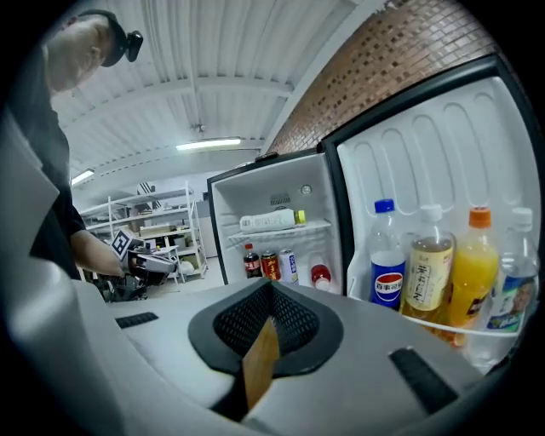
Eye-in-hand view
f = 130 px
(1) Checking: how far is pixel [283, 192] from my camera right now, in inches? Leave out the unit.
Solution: 22.2
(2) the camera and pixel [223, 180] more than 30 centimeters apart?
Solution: yes
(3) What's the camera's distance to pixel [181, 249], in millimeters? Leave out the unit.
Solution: 2449
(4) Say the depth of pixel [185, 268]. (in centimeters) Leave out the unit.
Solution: 219.3
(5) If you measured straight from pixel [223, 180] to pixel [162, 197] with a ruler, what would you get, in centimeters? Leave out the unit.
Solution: 299.5
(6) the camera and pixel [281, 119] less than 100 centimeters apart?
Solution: no
